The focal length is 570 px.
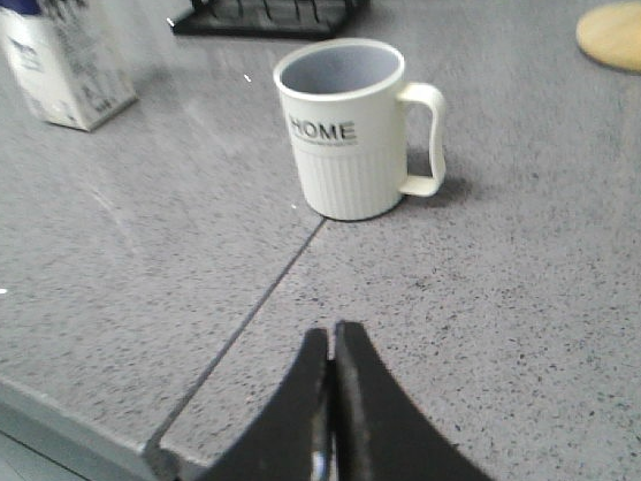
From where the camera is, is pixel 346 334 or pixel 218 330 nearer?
pixel 346 334

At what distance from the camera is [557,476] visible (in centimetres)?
24.3

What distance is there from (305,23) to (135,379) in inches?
19.48

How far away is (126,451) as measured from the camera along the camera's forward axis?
0.292 m

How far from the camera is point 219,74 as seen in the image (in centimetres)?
61.6

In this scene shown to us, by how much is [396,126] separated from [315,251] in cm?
9.6

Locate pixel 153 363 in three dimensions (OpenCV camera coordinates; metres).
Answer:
(-0.093, 0.068, 0.323)

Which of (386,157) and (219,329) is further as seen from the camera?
(386,157)

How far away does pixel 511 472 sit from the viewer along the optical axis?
0.247 m

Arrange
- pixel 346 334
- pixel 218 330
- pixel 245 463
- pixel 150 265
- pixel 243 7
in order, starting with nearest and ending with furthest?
pixel 245 463, pixel 346 334, pixel 218 330, pixel 150 265, pixel 243 7

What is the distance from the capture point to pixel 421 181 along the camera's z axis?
388mm

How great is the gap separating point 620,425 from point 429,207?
18.0cm

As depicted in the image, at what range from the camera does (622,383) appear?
0.884 feet

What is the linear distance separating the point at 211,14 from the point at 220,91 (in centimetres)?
21.9

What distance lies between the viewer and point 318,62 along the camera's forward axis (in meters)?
0.373

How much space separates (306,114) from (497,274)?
0.147 meters

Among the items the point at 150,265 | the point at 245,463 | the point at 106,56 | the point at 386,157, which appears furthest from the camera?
the point at 106,56

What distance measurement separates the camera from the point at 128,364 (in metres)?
0.325

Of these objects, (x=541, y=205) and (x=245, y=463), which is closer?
(x=245, y=463)

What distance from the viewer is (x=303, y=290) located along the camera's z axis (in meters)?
0.348

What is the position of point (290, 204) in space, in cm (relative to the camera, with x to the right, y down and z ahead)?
(-2.2, -2.7, 41.5)

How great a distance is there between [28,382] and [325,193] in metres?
0.206

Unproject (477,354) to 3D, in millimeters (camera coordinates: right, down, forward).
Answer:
(80, 59, 294)
